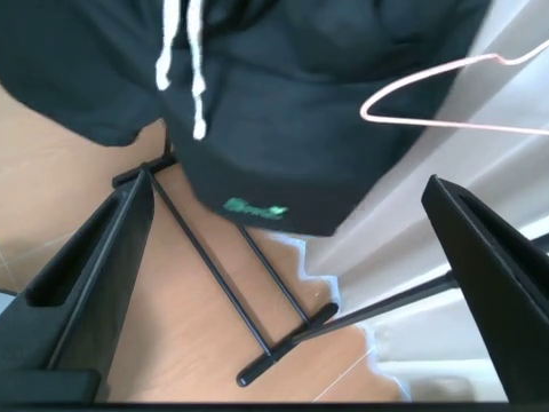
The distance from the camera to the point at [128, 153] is 128.2 cm.
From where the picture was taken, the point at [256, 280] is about 124.3 cm away.
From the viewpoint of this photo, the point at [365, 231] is 98.5 cm away.
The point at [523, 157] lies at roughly 61.6 cm from the camera.
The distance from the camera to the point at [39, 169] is 115.9 cm.
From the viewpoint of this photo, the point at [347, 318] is 80.1 cm away.
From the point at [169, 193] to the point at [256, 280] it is 43.0 cm.
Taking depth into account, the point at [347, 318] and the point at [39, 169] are 105.2 cm apart.
